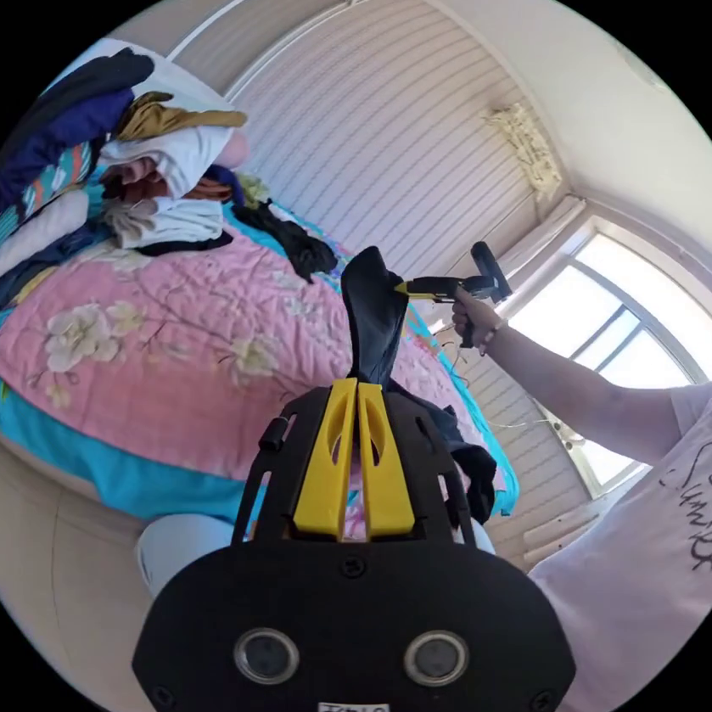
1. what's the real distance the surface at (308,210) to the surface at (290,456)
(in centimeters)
202 cm
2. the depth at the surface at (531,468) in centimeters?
125 cm
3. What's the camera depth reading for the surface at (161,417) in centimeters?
23 cm
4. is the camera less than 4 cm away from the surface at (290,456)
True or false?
False
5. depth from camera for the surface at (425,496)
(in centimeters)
6 cm
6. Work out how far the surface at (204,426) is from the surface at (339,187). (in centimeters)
193 cm
